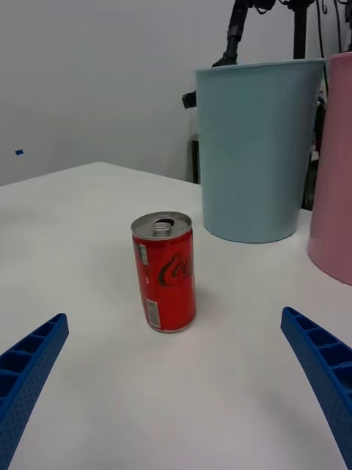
The estimated width of the can @ (165,271) is 4.9 cm.
Along its longest axis, the can @ (165,271) measures 11.2 cm.
